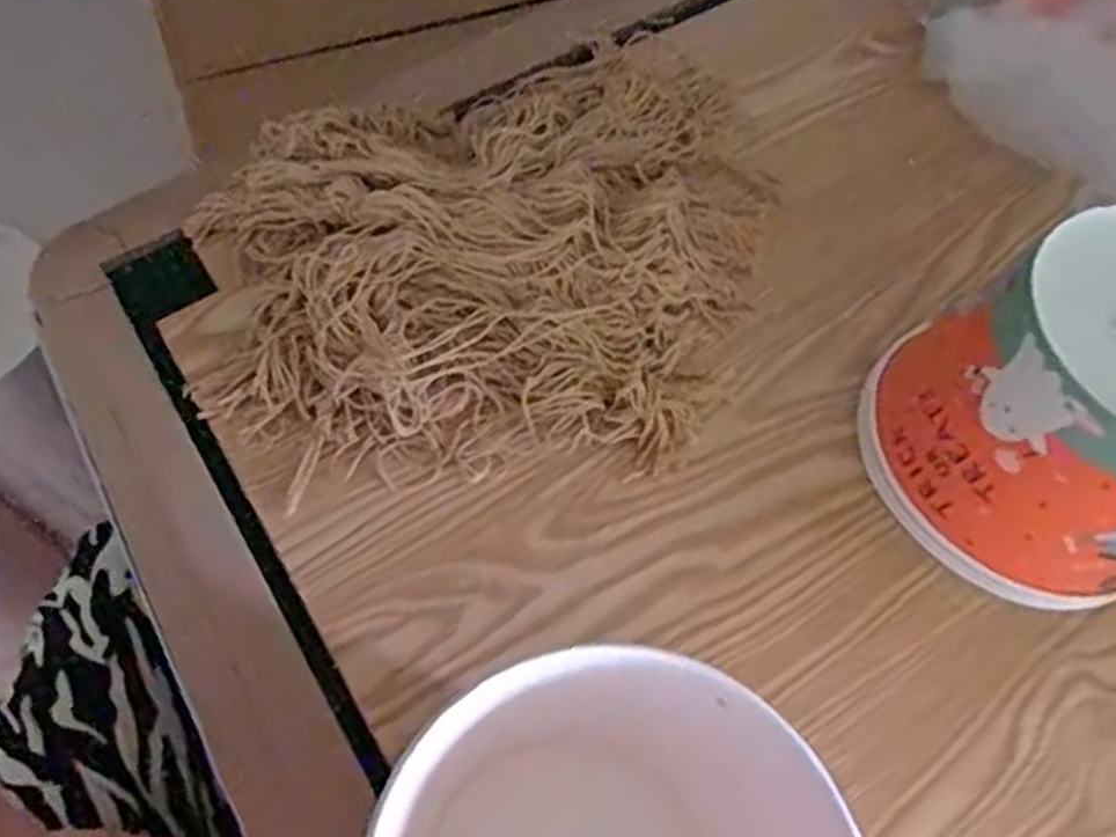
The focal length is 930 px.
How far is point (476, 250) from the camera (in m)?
0.524
